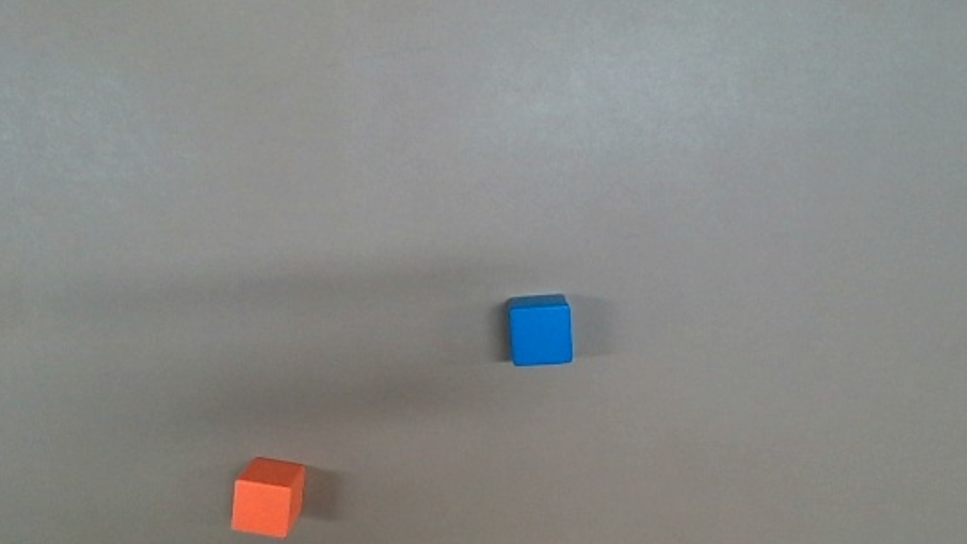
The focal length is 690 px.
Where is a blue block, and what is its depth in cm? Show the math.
Location: (541, 333)
Edge pixels: (511, 332), (572, 328)
Size in the image = √((572 − 511)² + (332 − 328)²) = 61 px
Real size ≈ 4.9 cm
Depth = focal length × real size / size in the image = 690 × 4.9 / 61 = 55.4 cm
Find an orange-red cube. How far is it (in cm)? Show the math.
Location: (271, 484)
Edge pixels: (262, 533), (274, 461)
Size in the image = √((274 − 262)² + (533 − 461)²) = 73 px
Real size ≈ 6.4 cm
Depth = focal length × real size / size in the image = 690 × 6.4 / 73 = 60.5 cm
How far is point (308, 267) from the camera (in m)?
0.60
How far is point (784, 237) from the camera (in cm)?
58.6
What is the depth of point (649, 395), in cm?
62.1
